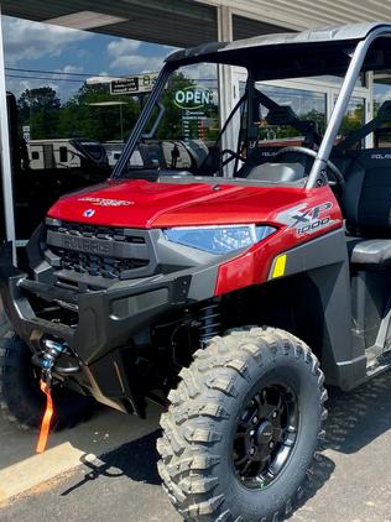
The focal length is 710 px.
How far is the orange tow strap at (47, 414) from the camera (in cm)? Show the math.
Endpoints: (48, 382), (42, 453)
True span ≈ 30.5 cm
Apparent span = √((48 − 42)² + (453 − 382)²) = 71 px
Distance from the camera = focal length × true span / apparent span = 710 × 30.5 / 71 = 305.0 cm
